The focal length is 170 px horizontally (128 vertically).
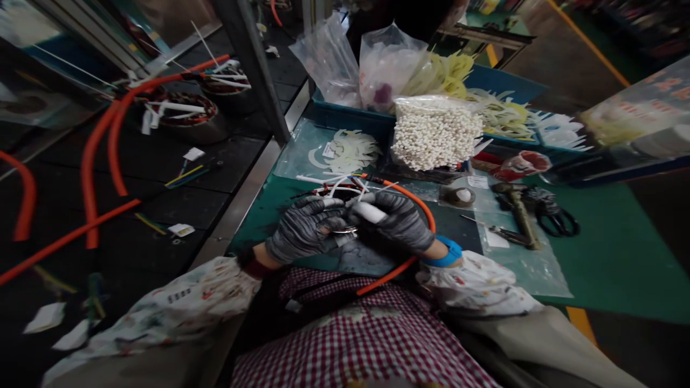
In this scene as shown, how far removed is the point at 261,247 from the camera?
25.9 cm

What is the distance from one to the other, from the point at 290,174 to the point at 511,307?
46.8 cm

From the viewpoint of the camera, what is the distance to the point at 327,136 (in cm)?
45.2

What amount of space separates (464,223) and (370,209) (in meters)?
0.301

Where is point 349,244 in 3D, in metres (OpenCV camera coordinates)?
(0.014, 0.131, 0.339)

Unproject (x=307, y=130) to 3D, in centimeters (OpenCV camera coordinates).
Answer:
(-9.3, -23.1, 45.6)

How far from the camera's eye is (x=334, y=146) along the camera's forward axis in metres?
0.435

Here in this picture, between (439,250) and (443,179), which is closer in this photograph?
(439,250)

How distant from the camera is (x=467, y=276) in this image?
8.84 inches

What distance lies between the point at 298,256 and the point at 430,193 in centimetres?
35.0

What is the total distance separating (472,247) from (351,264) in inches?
10.70

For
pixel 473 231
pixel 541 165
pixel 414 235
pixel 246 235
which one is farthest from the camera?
pixel 541 165

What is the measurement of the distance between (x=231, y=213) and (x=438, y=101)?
0.488m

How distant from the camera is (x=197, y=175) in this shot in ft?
1.168

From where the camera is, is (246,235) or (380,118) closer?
(246,235)

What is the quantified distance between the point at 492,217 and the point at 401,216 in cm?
35.2

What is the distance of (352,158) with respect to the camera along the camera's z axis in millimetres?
411

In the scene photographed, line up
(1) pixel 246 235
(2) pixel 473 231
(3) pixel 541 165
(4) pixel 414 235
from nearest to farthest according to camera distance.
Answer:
(4) pixel 414 235 → (1) pixel 246 235 → (2) pixel 473 231 → (3) pixel 541 165

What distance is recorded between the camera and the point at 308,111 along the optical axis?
18.93 inches

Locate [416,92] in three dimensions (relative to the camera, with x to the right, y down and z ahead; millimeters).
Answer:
(146, -269, 334)

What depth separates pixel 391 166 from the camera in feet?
1.262

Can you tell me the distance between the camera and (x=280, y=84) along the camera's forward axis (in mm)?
536
